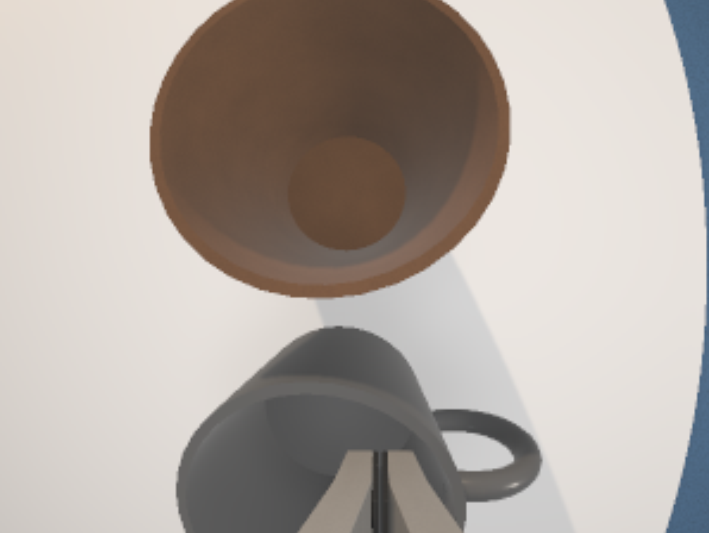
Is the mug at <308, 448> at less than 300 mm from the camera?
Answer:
yes
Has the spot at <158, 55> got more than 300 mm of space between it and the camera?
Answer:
no
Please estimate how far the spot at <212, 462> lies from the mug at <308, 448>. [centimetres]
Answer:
8.0 cm
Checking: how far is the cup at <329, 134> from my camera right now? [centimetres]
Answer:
18.3 cm
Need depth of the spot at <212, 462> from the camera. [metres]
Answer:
0.115 m
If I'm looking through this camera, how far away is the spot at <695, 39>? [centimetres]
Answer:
99.1 cm
